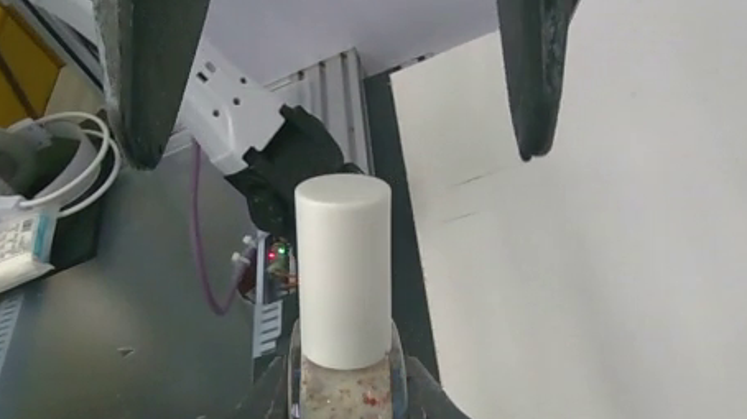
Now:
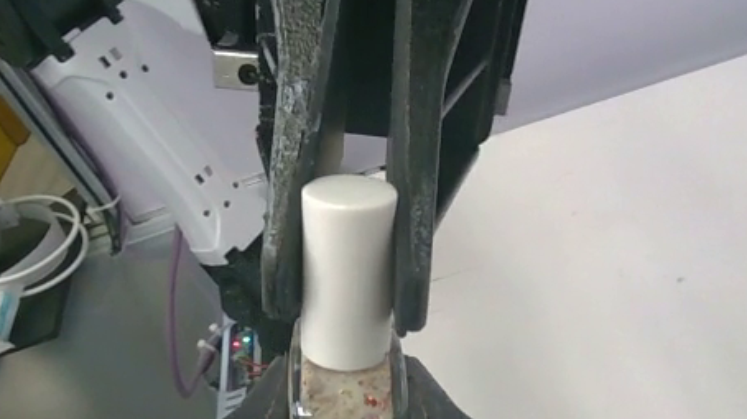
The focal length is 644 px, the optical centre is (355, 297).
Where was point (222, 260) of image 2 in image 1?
[242, 163]
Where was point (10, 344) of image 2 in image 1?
[50, 265]
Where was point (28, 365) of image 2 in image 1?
[71, 285]
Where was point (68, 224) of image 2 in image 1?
[98, 140]
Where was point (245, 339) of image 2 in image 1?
[280, 250]
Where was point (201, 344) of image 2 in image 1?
[236, 257]
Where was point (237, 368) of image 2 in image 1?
[273, 280]
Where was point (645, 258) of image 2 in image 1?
[716, 140]
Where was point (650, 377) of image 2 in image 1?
[717, 273]
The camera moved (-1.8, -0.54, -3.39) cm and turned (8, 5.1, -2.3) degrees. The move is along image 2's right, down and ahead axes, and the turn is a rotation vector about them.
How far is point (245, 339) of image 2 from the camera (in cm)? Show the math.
Match in image 1: (280, 250)
Lens distortion: small
With the camera's turn undone = (280, 250) rotated by (-8, -5.1, 2.3) degrees = (221, 336)
Shift in x = 221 − 245 = -24 px
Pixels from centre = 221 − 355 = -134 px
Depth = (focal length × move right − pixels from centre × move ahead) ÷ shift = (644 × (-1.8) − (-134) × (-3.39)) ÷ (-24) = (-1159.2 − 454.26) ÷ (-24) = -1613.46 ÷ (-24) = 67.2 cm
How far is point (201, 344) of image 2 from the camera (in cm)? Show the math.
Match in image 1: (236, 257)
Lens distortion: small
With the camera's turn undone = (236, 257) rotated by (-8, -5.1, 2.3) degrees = (175, 341)
Shift in x = 175 − 201 = -26 px
Pixels from centre = 175 − 355 = -180 px
Depth = (focal length × move right − pixels from centre × move ahead) ÷ shift = (644 × (-1.8) − (-180) × (-3.39)) ÷ (-26) = (-1159.2 − 610.2) ÷ (-26) = -1769.4 ÷ (-26) = 68.1 cm
